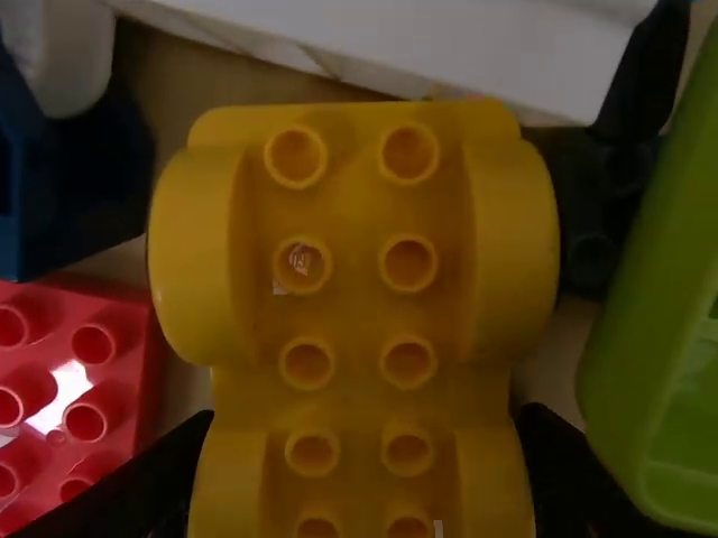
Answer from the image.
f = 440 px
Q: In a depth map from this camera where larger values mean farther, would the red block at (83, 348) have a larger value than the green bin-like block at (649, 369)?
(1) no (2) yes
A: 2
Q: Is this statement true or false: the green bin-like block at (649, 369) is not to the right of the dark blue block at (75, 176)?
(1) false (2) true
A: 1
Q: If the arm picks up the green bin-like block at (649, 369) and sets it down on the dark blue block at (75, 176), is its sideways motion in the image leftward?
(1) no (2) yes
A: 2
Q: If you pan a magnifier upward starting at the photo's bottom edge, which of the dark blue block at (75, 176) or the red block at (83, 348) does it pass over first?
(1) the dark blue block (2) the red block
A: 2
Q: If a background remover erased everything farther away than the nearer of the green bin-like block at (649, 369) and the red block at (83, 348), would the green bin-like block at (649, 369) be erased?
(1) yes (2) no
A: 2
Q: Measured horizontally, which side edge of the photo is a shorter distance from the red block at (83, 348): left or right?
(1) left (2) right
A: 1
